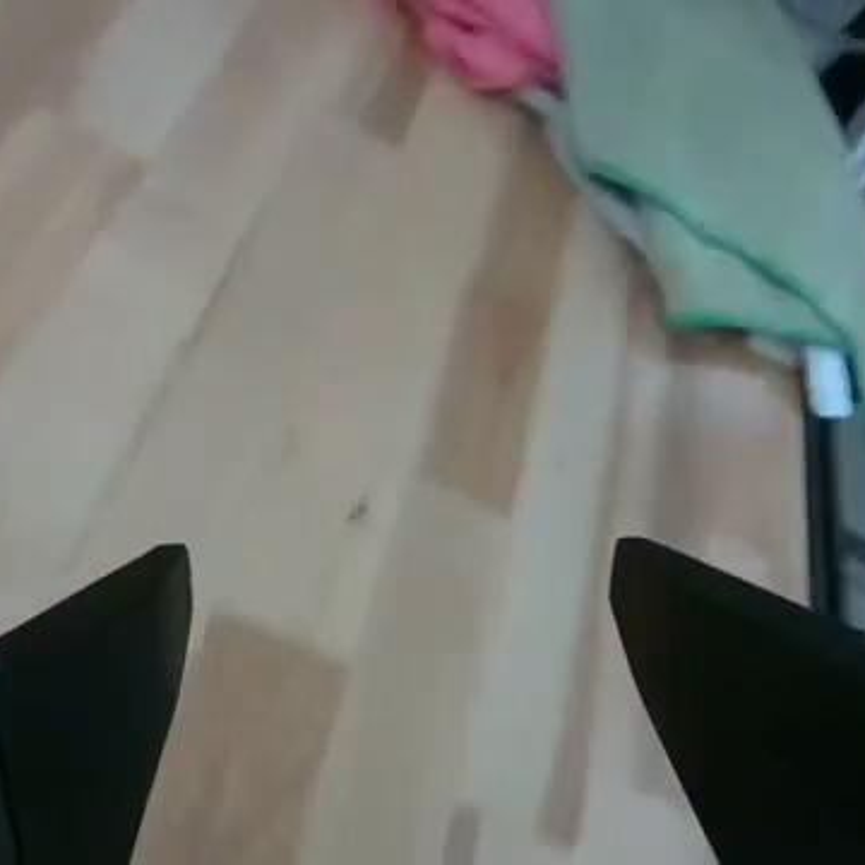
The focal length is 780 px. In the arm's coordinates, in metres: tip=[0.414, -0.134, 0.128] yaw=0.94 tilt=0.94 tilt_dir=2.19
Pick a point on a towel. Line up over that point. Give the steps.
Towel: at (690, 121)
Spot straight below the gripper: (178, 727)
Error right in the image ≈ 0.226 m
Error up in the image ≈ 0.301 m
Image right, in the arm's axes = (cos(yaw), sin(yaw)) = (cos(0.94), sin(0.94)) = (0.590, 0.808)
Image up, in the arm's axes = (-sin(yaw), cos(yaw)) = (-0.808, 0.590)
Move = error right × image right + error up × image up = 0.226 × (0.590, 0.808) + 0.301 × (-0.808, 0.590) = (-0.110, 0.360) m
Goal = tip + move = (0.414, -0.134) + (-0.110, 0.360) = (0.304, 0.226) m
Length of the move = √((-0.110)² + 0.360²) = 0.376 m
Lined up before the move (within 0.02 m)? 0.376 ≥ 0.02, so no
